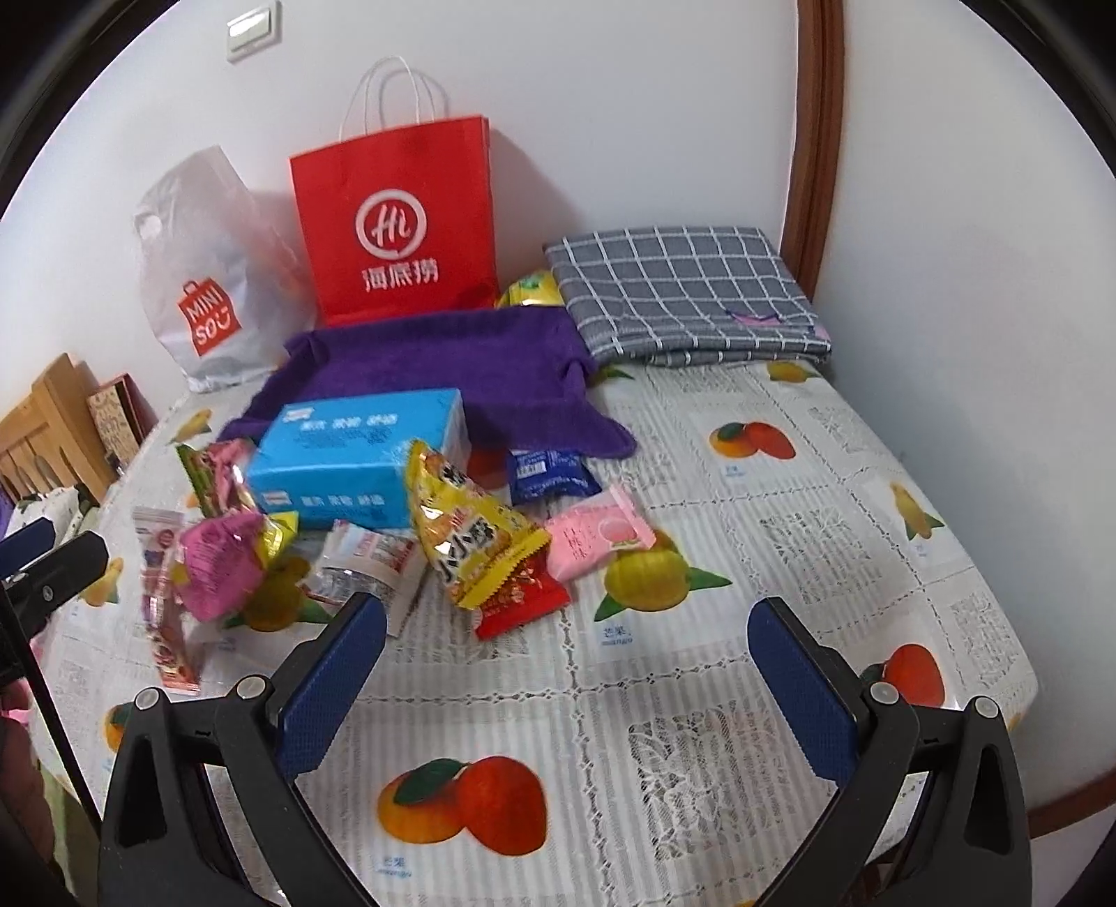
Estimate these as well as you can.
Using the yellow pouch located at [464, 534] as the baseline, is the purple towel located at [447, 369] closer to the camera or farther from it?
Farther
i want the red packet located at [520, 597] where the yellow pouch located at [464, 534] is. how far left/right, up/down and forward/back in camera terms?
Left 2.7 centimeters; up 3.7 centimeters; back 1.4 centimeters
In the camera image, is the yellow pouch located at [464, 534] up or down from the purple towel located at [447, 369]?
Down
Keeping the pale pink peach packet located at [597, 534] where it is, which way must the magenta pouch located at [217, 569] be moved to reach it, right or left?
Right
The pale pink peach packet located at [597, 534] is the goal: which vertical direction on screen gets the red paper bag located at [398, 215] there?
Down
